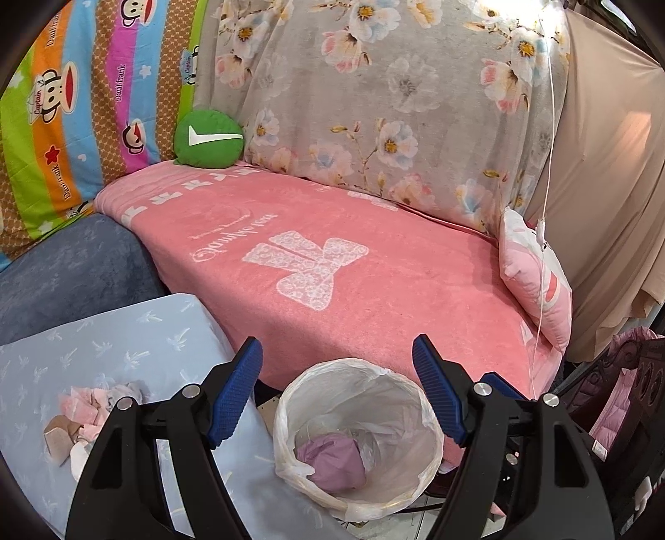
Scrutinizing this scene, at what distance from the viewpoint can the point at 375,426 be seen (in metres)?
0.45

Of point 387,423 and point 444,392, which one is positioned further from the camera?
point 387,423

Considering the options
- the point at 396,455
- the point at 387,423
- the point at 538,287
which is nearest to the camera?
the point at 396,455

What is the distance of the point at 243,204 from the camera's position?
2.398 feet

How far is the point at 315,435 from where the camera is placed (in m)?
0.42

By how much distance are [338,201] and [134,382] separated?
77.6cm

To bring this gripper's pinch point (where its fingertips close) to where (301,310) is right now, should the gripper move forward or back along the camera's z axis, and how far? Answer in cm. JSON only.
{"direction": "forward", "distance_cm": 30.6}

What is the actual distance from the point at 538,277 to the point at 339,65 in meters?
0.93

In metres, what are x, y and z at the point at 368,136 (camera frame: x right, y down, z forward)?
(0.107, -0.487, 0.826)

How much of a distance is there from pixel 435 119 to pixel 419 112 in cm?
5.7

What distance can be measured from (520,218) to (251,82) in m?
1.19

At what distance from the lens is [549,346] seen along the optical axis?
0.57 metres

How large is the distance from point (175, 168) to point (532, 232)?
4.617 feet

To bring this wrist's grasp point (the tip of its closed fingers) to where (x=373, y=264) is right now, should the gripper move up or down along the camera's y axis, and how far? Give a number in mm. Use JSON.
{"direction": "up", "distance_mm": 52}

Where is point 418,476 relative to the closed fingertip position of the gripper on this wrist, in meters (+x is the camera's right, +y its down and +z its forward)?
(0.110, 0.245, 0.123)

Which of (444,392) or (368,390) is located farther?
(368,390)

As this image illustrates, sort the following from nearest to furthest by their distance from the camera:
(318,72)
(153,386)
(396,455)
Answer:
(153,386), (396,455), (318,72)

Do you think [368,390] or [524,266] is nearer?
[368,390]

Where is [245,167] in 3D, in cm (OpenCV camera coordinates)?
(-42.7, -48.2, 106.0)

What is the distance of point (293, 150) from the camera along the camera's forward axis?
0.99 meters

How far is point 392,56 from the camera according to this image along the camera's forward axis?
62.1 centimetres

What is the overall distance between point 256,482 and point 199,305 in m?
0.34

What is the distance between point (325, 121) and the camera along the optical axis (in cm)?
85.0

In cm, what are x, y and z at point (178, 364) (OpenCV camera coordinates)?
(-25.4, 14.8, 33.1)

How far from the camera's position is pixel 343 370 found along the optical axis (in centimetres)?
39.3

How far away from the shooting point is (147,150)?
769mm

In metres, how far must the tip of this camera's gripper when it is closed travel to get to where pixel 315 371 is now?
0.27
